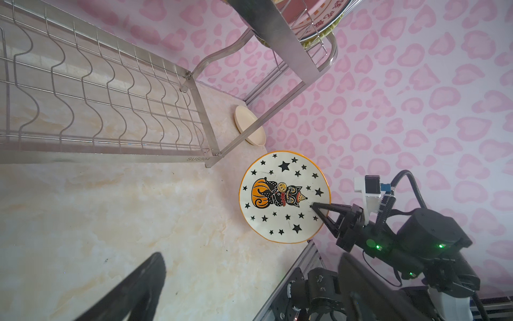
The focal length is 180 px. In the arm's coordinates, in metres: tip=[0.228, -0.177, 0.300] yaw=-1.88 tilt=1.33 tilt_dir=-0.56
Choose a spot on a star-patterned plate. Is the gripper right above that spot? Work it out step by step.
Star-patterned plate: at (280, 194)
Spot straight below the gripper: (89, 314)
Error right in the image ≈ 0.258 m
Error up in the image ≈ 0.225 m
Image right, in the arm's axes = (cos(yaw), sin(yaw)) = (cos(-1.88), sin(-1.88)) = (-0.304, -0.953)
Image up, in the arm's axes = (-sin(yaw), cos(yaw)) = (0.953, -0.304)
Move = error right × image right + error up × image up = 0.258 × (-0.304, -0.953) + 0.225 × (0.953, -0.304) = (0.136, -0.314) m
New position = tip + move = (0.228, -0.177) + (0.136, -0.314) = (0.364, -0.491) m
Distance to move = √(0.136² + (-0.314)²) = 0.342 m
Lined up (within 0.02 m)? 0.342 ≥ 0.02, so no
